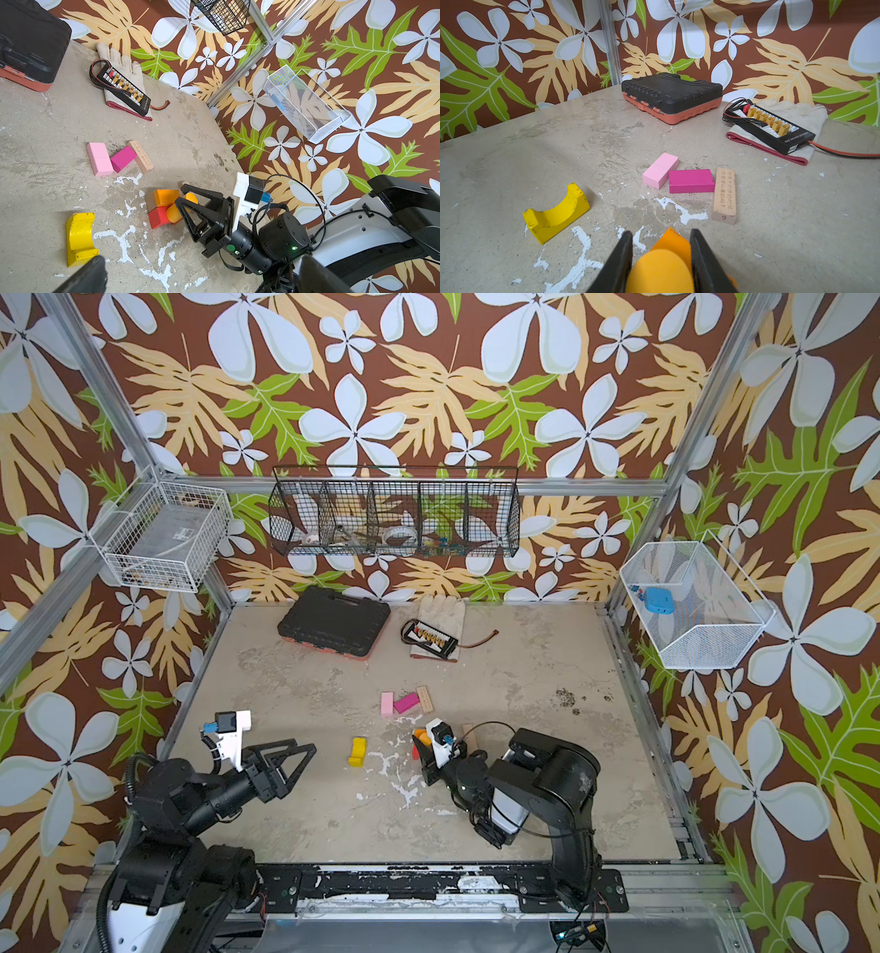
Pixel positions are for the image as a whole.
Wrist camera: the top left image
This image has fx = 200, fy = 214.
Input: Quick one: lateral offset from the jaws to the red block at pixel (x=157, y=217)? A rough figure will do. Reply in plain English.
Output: Compared with the fingertips, the red block at pixel (x=157, y=217) sits off to the side by 8 centimetres to the left.
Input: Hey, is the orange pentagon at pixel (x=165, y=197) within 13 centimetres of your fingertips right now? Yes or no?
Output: no
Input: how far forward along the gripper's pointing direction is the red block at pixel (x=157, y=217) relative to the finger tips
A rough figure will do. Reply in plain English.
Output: To be level with the red block at pixel (x=157, y=217), the gripper must still advance 22 centimetres.
